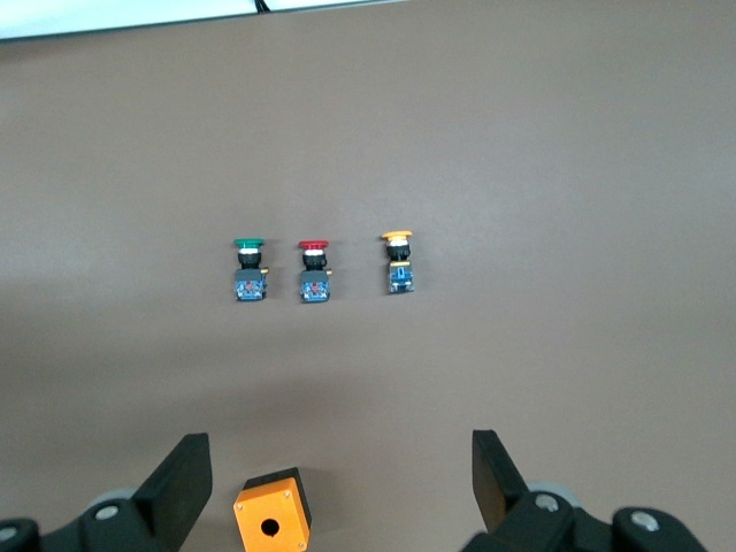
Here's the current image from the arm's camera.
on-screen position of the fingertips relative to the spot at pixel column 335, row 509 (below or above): above
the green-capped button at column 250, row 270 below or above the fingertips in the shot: above
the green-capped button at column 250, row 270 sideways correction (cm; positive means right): -13.6
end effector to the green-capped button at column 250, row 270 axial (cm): 39.7
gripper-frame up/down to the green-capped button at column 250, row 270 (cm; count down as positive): -2.3
